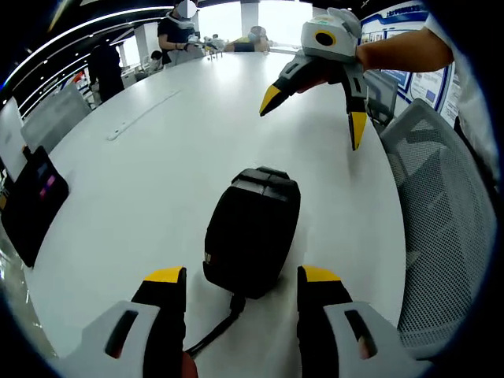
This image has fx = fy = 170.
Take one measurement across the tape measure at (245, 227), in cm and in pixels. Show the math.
Physical size ≈ 4.3 cm
Edges: (212, 215), (291, 245)
Apparent size = √((291 − 212)² + (245 − 215)²) = 85 px
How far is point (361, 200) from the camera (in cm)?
18.9
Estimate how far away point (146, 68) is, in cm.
215.6
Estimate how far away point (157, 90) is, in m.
0.51
